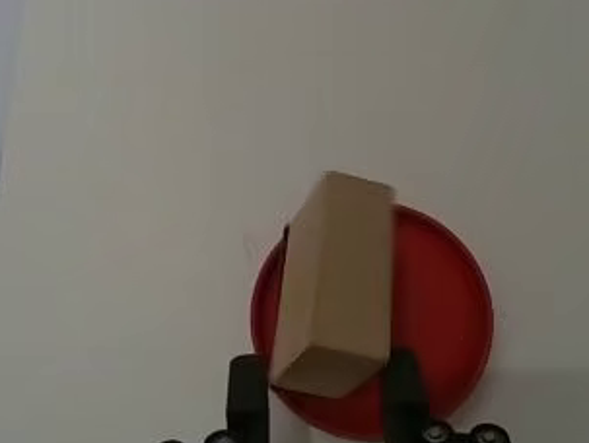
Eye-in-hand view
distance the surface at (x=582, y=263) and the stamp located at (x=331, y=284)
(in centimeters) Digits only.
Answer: 8.3
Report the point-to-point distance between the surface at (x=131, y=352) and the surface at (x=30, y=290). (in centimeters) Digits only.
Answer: 3.5
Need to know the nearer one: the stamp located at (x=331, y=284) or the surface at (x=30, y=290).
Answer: stamp located at (x=331, y=284)
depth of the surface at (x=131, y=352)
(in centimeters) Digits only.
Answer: 21.1
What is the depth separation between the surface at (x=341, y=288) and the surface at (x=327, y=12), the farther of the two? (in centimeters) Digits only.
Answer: 7.0
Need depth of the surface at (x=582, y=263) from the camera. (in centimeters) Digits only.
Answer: 21.0
